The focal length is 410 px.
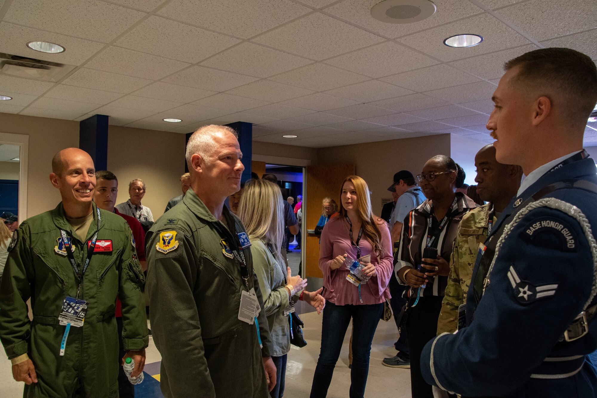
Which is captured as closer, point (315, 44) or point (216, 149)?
point (216, 149)

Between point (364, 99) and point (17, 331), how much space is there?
12.4 feet

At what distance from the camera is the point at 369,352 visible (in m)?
2.74

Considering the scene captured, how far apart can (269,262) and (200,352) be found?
0.80 meters

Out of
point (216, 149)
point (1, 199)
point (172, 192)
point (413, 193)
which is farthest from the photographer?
point (1, 199)

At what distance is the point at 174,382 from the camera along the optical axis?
4.32 feet

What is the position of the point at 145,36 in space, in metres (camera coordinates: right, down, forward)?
(-1.04, -1.11, 2.80)

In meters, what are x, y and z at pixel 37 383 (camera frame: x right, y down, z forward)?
(-1.13, 0.80, 1.79)

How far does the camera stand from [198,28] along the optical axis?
2668 millimetres

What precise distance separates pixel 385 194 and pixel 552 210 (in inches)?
271

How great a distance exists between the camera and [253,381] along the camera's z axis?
1516mm

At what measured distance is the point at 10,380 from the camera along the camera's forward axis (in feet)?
11.2

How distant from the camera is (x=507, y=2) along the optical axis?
226cm

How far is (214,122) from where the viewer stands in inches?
239

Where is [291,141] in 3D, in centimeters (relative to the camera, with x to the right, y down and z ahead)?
(-14, -111, 799)

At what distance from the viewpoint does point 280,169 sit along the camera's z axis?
47.1 feet

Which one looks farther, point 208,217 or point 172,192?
point 172,192

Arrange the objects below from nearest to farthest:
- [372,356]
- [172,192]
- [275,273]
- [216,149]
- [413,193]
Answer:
[216,149] < [275,273] < [372,356] < [413,193] < [172,192]

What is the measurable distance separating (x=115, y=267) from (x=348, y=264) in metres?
1.51

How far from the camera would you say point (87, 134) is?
5762 millimetres

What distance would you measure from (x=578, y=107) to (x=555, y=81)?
0.08m

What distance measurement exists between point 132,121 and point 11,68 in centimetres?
244
